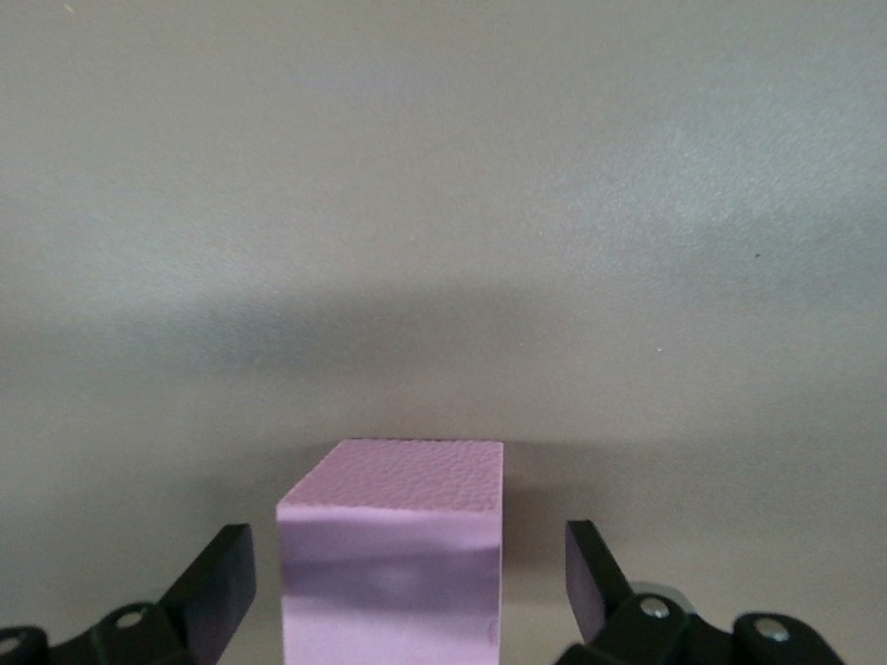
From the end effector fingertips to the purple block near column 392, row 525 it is 37 millimeters.
